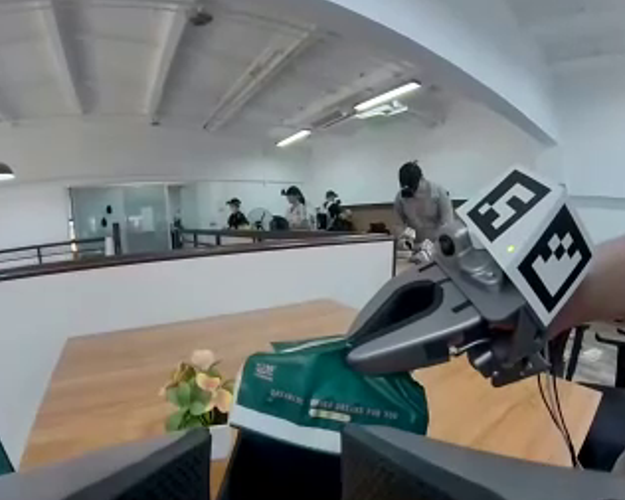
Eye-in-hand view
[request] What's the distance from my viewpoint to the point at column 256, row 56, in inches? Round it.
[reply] 157
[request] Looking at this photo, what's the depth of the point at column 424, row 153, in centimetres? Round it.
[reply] 502
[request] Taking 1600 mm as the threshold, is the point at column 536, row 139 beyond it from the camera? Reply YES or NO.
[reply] YES.
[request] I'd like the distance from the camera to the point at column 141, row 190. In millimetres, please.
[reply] 5645
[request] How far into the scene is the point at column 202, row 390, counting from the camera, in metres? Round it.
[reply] 0.34
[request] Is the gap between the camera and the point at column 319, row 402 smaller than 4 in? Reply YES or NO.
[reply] NO.
